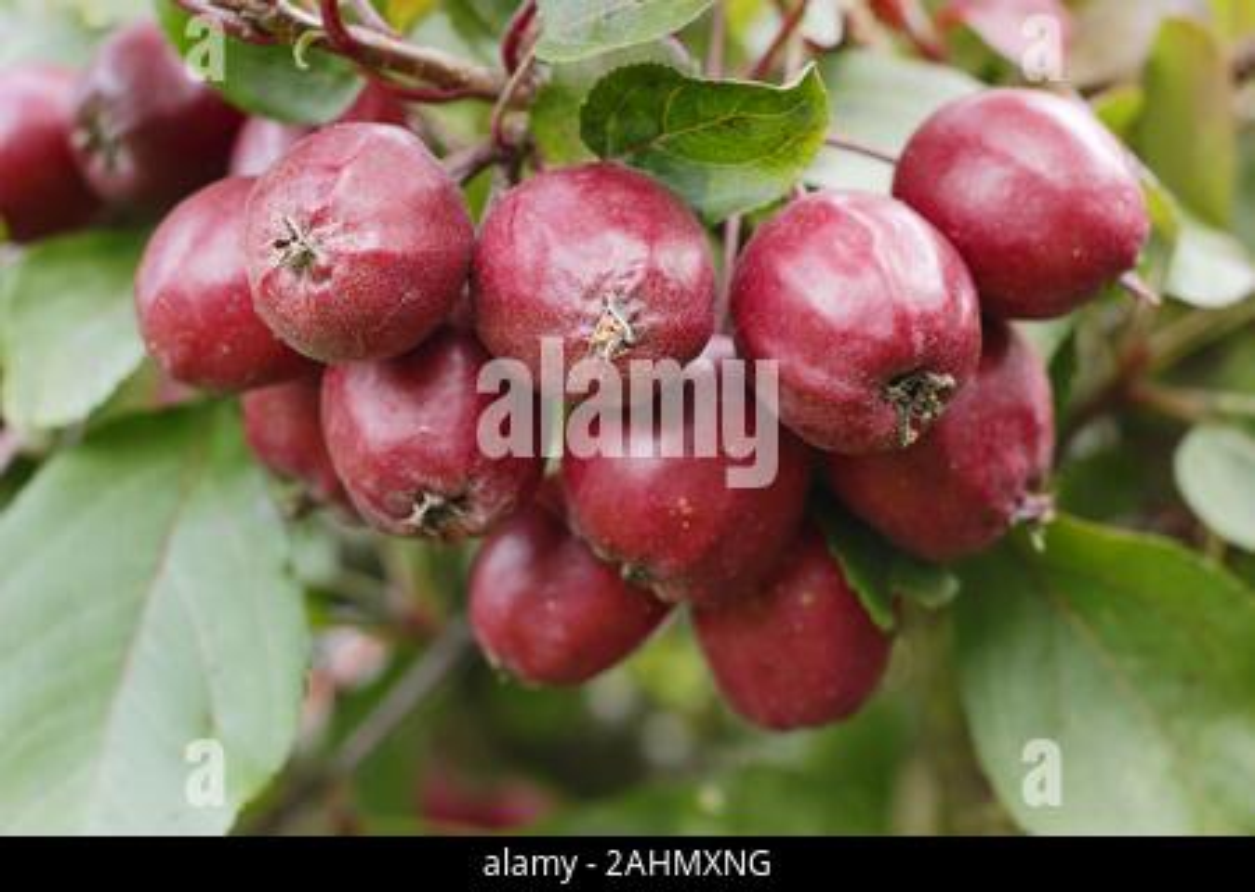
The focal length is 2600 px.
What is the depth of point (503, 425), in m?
0.380
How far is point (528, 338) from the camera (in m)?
0.363
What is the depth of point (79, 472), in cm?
46.9
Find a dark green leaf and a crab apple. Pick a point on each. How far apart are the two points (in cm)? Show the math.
Dark green leaf: pixel (709, 132), depth ≈ 38.3 cm
Crab apple: pixel (690, 500), depth ≈ 38.4 cm
Offset in the image plane ≈ 5.4 cm
Depth offset = 38.4 - 38.3 = 0.1 cm
Distance = √(offset in the image plane² + depth offset²) = √(5.4² + 0.1²) = 5.4 cm
